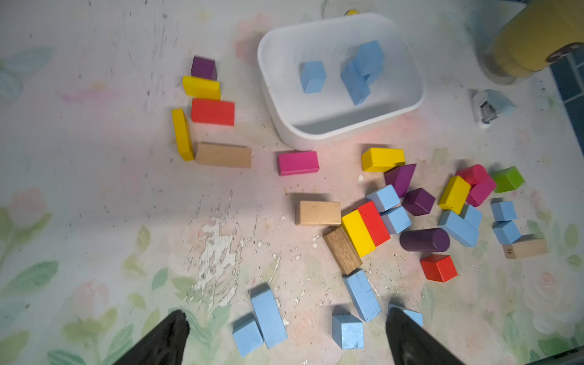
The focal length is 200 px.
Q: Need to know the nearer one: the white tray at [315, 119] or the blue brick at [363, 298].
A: The blue brick
